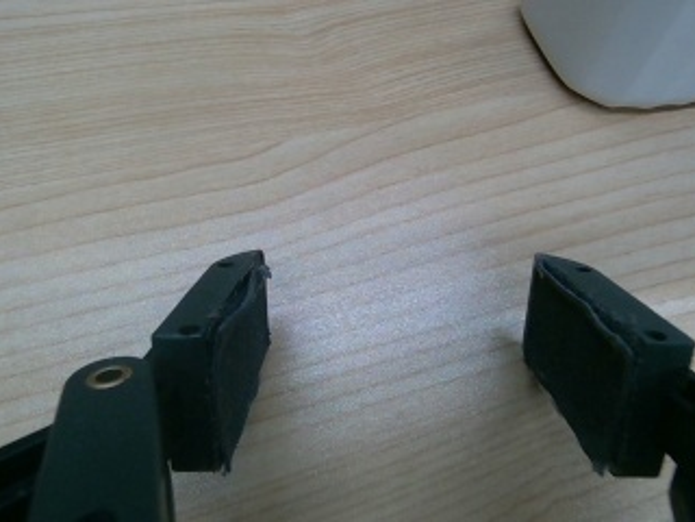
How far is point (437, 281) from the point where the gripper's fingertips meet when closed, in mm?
11

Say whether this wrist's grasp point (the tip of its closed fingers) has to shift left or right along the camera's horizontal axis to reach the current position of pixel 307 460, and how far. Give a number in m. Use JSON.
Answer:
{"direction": "left", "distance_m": 0.019}

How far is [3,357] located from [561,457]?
122 mm

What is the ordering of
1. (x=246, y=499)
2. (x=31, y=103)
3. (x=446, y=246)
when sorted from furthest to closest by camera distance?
1. (x=31, y=103)
2. (x=446, y=246)
3. (x=246, y=499)

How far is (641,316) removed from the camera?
0.222 ft

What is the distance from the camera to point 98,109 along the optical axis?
14.4cm

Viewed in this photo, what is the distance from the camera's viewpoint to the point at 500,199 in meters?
0.13

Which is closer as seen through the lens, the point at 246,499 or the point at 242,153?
the point at 246,499

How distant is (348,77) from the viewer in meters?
0.15

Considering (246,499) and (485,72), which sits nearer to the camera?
(246,499)

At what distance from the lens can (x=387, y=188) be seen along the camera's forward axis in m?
0.13

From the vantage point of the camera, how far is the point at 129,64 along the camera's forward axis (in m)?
0.15

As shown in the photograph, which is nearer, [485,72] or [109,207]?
[109,207]

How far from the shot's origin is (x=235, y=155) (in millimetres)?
135

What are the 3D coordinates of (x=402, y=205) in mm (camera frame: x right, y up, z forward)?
(15, 15, 126)

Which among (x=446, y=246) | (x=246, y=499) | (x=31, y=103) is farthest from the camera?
(x=31, y=103)

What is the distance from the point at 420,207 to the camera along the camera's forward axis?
125 mm

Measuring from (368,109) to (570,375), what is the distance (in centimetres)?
9.8

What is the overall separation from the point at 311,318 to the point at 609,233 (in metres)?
0.08

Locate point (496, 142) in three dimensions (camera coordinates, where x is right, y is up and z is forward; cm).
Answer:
(4.4, 3.5, 13.7)

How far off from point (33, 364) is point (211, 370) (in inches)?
2.50

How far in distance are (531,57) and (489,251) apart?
0.08m

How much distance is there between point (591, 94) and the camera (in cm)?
13.9

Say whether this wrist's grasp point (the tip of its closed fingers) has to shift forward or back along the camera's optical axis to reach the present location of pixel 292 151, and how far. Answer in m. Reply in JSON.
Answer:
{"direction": "forward", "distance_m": 0.023}

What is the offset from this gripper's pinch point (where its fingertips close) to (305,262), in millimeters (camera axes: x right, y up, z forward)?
(-22, 6, 5)

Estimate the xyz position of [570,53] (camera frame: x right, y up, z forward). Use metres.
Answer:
(0.066, 0.062, 0.139)
